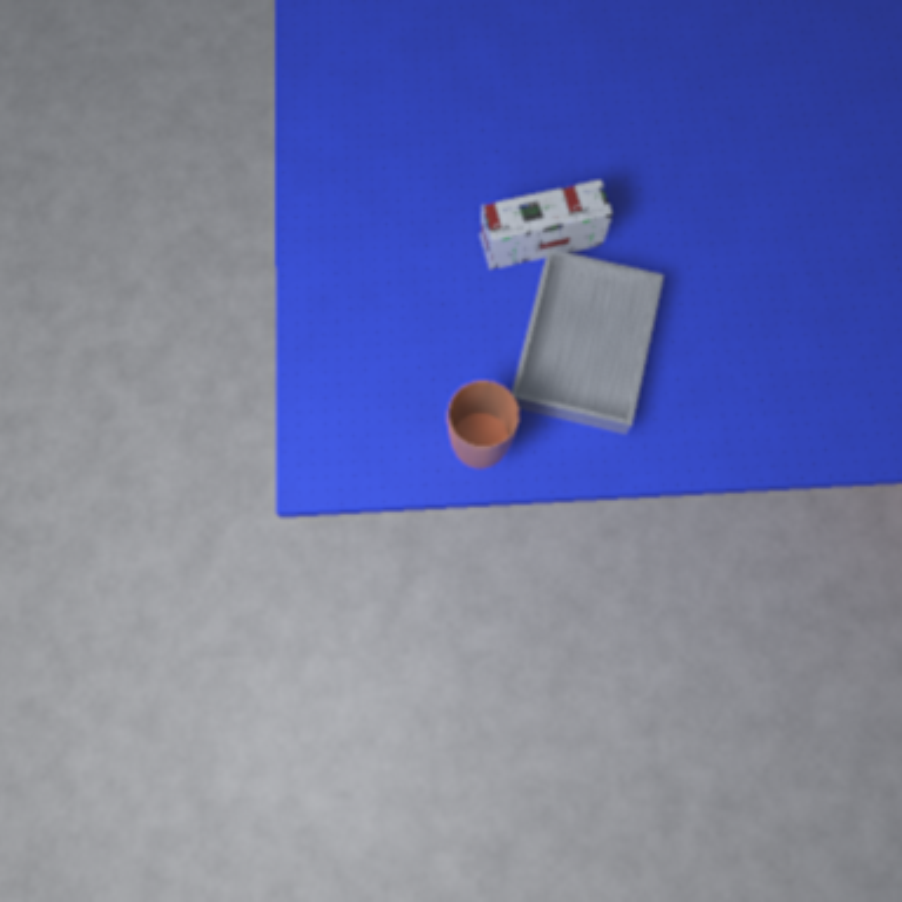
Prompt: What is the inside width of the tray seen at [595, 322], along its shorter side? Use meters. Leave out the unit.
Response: 0.139

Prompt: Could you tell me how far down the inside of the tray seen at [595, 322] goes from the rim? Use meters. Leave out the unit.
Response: 0.032

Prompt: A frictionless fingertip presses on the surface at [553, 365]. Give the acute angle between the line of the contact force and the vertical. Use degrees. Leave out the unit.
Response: 0

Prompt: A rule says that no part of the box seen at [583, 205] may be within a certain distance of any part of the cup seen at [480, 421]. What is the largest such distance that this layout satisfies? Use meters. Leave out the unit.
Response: 0.198

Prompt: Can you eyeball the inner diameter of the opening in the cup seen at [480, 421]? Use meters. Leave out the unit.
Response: 0.079

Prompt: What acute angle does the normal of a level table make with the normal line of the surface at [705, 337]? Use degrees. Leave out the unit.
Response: 0

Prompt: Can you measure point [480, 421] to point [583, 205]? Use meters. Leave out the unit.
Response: 0.301

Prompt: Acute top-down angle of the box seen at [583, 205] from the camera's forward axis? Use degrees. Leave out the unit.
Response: 77

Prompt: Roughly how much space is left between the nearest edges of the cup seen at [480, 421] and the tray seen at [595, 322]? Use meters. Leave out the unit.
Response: 0.021

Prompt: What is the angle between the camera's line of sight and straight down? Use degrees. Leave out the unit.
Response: 16

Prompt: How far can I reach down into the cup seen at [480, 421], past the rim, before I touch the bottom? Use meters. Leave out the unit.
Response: 0.101

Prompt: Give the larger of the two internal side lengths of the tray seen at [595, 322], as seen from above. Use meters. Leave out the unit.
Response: 0.196

